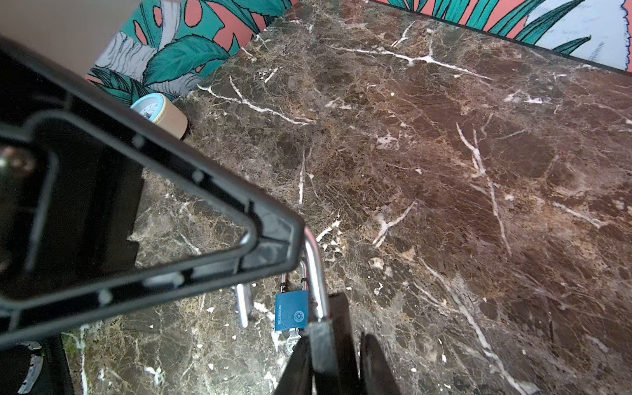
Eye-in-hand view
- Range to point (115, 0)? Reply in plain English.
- I'd estimate 9.7 cm.
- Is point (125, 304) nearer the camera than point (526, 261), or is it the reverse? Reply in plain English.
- Should be point (125, 304).
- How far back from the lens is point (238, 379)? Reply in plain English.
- I'd say 27.1 cm.
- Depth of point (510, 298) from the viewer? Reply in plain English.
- Somewhere near 23.3 cm.
